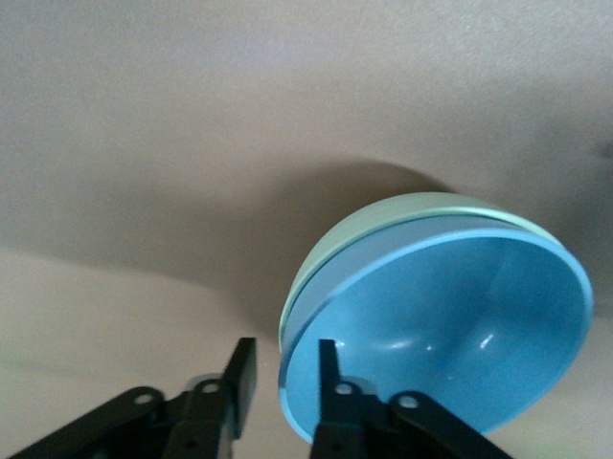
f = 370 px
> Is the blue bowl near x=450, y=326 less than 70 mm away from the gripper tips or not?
no
